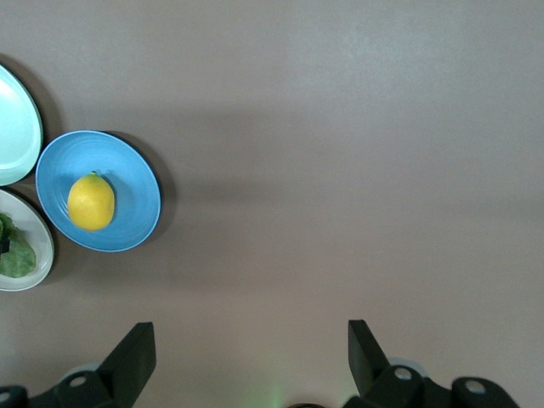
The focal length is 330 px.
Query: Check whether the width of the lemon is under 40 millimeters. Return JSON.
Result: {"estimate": false}
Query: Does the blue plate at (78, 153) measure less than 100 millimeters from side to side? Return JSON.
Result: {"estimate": false}
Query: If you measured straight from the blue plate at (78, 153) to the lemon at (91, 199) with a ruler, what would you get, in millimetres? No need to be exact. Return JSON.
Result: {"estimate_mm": 84}
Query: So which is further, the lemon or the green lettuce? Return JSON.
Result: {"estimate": "green lettuce"}
